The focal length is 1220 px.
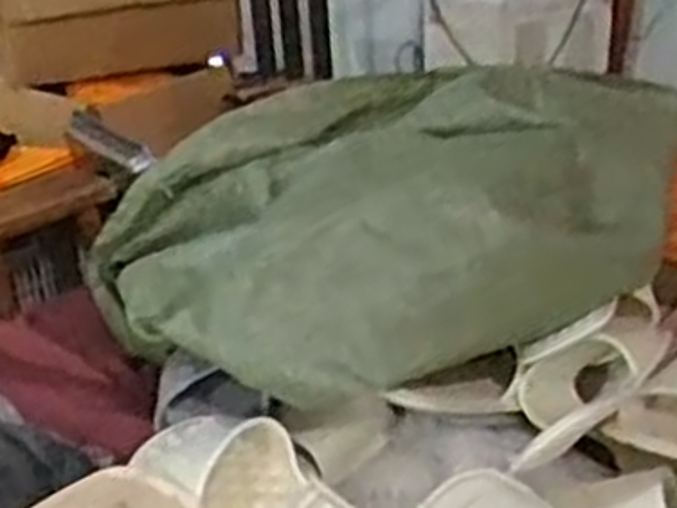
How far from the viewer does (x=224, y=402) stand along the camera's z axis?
1053 mm

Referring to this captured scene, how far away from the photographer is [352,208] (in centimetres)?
90.7

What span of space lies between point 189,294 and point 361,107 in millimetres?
260

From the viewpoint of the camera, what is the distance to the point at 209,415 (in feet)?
3.336

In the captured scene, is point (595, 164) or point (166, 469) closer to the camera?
point (166, 469)

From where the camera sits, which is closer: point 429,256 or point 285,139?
point 429,256

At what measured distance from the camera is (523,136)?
95.4 centimetres

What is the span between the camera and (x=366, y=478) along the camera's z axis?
955 mm

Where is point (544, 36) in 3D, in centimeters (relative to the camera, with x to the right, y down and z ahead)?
(46.5, -49.0, 283.8)

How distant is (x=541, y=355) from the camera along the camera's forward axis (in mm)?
1019

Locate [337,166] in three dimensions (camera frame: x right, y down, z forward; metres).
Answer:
(-0.001, -0.067, 0.952)

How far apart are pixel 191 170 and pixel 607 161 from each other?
0.369 m

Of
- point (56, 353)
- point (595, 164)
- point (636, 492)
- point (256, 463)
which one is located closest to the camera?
point (636, 492)

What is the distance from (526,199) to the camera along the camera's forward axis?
3.240 ft

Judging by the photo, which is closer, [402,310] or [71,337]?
[402,310]

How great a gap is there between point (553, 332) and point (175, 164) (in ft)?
1.121

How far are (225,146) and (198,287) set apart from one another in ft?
0.526

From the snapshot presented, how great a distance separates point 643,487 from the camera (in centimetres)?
86.8

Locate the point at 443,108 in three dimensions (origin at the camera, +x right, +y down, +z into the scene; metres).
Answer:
(0.082, -0.114, 0.979)

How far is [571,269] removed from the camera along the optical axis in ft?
3.195

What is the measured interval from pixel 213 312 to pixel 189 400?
0.204 m

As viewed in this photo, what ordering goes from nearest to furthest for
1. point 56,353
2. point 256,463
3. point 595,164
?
point 256,463 → point 595,164 → point 56,353

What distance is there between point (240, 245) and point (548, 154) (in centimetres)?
26.3
